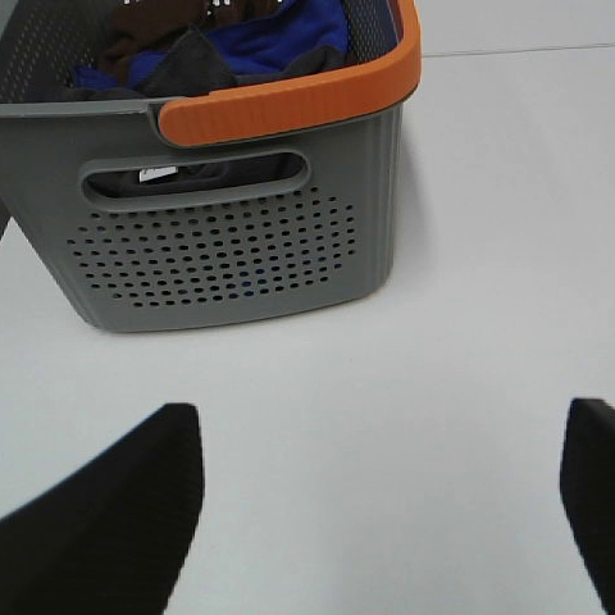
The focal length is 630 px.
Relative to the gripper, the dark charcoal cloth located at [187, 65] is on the left.
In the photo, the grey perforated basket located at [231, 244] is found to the left of the gripper.
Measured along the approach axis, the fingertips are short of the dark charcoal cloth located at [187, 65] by 16 in.
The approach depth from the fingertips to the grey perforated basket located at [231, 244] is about 11 in.
